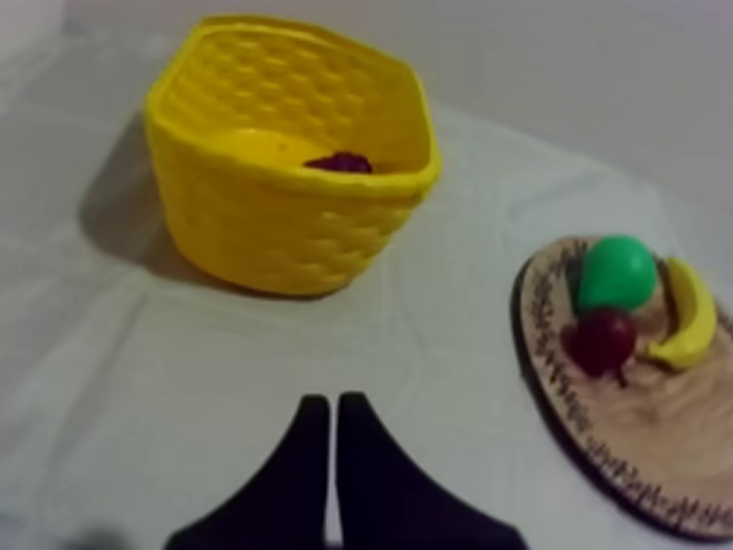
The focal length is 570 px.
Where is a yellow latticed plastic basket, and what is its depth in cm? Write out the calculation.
Position in the image: (268, 220)
Opposite edges: (145, 101), (413, 212)
Apparent size = sqrt((413 - 145)^2 + (212 - 101)^2) = 290 px
Actual size ≈ 17.9 cm
Distance = focal length * actual size / apparent size = 570 * 17.9 / 290 = 35.2 cm
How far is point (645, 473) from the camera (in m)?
0.338
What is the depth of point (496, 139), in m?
0.647
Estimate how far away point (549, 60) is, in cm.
61.4
